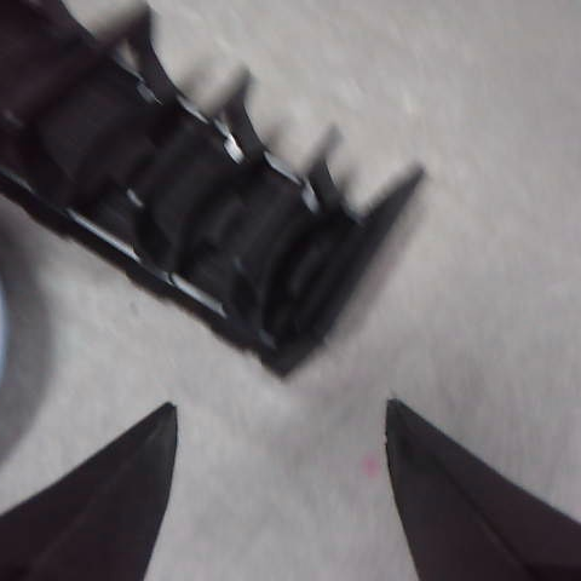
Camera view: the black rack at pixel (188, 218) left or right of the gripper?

The answer is left.

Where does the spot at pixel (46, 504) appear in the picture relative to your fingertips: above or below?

The spot at pixel (46, 504) appears below the fingertips in the picture.

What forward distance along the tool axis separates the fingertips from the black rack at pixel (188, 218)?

7.4 inches along the approach axis.

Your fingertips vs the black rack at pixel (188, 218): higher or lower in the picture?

In the picture, the fingertips appear lower than the black rack at pixel (188, 218).

